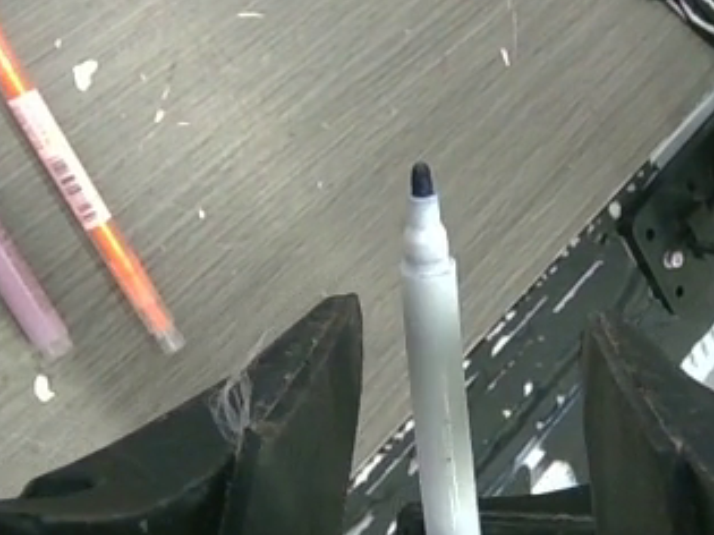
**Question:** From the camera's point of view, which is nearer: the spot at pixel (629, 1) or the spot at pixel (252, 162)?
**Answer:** The spot at pixel (252, 162).

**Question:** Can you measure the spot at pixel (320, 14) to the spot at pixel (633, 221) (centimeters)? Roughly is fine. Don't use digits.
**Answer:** Twenty centimetres.

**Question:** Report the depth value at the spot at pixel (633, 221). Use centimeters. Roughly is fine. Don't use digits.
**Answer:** Forty-four centimetres.

